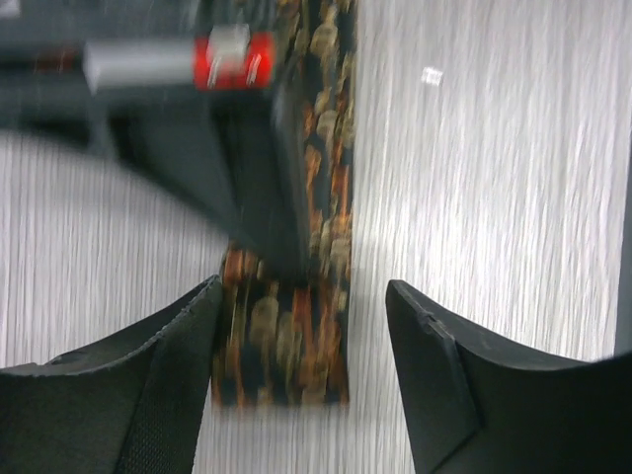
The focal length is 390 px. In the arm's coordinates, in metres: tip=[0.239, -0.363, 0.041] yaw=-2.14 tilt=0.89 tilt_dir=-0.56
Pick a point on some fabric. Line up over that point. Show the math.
Fabric: pixel (279, 353)
Going straight down, the gripper lands at: (308, 283)
Offset right in the image ≈ -0.011 m
Offset up in the image ≈ -0.029 m
Image right, in the arm's axes = (cos(yaw), sin(yaw)) = (cos(-2.14), sin(-2.14)) = (-0.539, -0.842)
Image up, in the arm's axes = (-sin(yaw), cos(yaw)) = (0.842, -0.539)
Move = offset right × image right + offset up × image up = -0.011 × (-0.539, -0.842) + (-0.029) × (0.842, -0.539) = (-0.018, 0.025) m
New position = tip + move = (0.239, -0.363) + (-0.018, 0.025) = (0.221, -0.338) m
Distance to move = √((-0.018)² + 0.025²) = 0.031 m
Lined up before the move (within 0.02 m)? 0.031 ≥ 0.02, so no
